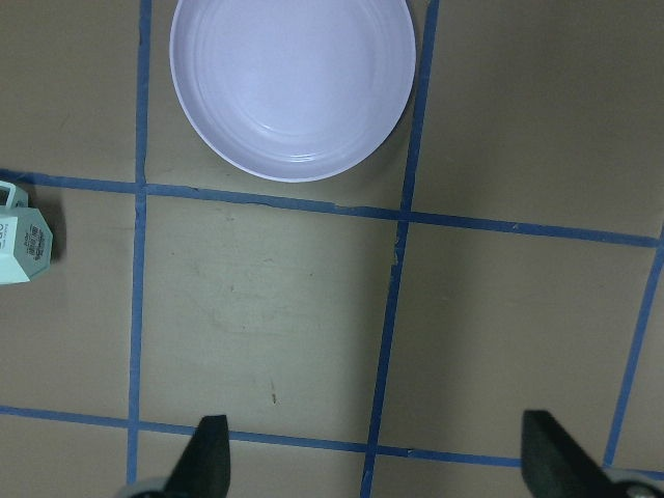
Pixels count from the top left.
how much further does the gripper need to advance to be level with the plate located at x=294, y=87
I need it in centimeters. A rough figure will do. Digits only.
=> 28
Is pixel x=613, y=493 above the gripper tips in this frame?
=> no
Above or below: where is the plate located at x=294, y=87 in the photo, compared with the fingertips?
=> above
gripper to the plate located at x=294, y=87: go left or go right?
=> left
